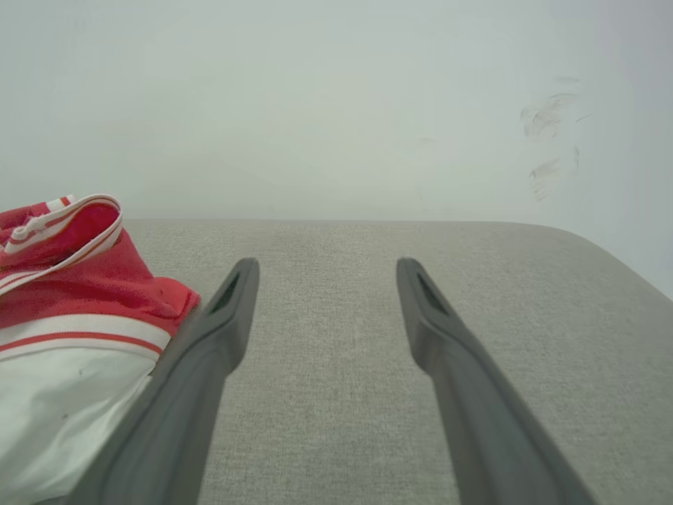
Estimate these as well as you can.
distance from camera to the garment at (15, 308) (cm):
16.6
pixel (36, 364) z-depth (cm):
16.0
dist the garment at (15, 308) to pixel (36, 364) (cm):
3.2
